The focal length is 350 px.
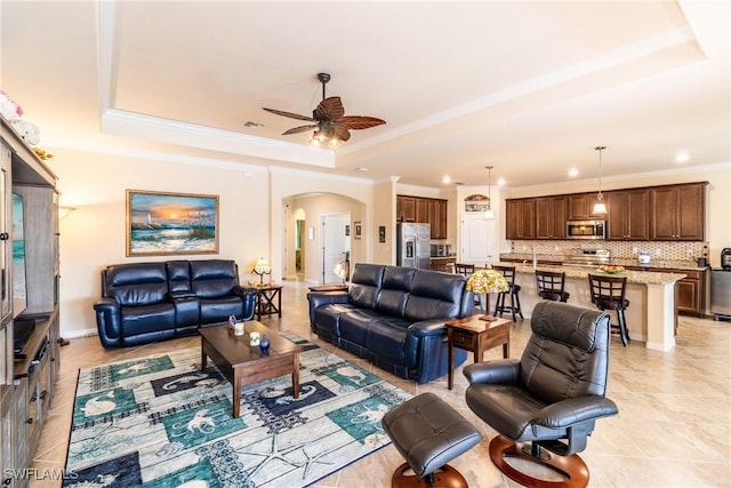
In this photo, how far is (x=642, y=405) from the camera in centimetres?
296

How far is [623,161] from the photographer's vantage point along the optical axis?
225 inches

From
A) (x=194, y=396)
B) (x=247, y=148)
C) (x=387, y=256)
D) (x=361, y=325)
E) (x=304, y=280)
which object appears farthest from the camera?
(x=304, y=280)

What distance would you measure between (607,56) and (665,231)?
511 centimetres

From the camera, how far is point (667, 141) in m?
4.53

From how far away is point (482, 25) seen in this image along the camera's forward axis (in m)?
2.54

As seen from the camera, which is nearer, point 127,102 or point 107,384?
point 107,384

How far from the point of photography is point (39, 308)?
2832 mm

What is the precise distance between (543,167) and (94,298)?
24.3 feet

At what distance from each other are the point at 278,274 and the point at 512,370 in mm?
4829

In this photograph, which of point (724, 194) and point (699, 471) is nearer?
point (699, 471)

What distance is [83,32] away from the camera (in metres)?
2.23

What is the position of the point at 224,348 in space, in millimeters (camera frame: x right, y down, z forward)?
(-1237, 912, 3076)

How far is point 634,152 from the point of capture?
5.10 meters

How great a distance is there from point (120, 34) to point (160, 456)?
9.88ft

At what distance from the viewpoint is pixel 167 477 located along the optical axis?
2076 millimetres

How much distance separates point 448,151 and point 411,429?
396 cm

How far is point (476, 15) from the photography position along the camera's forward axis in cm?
243

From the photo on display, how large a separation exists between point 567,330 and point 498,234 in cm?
660

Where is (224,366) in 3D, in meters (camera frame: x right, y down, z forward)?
(-1.18, 1.02, 2.93)

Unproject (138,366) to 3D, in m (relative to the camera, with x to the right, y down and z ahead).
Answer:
(-2.43, 1.31, 3.76)

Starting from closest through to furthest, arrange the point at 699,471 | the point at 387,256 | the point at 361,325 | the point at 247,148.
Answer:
1. the point at 699,471
2. the point at 361,325
3. the point at 247,148
4. the point at 387,256

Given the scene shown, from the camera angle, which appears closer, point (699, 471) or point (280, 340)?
point (699, 471)
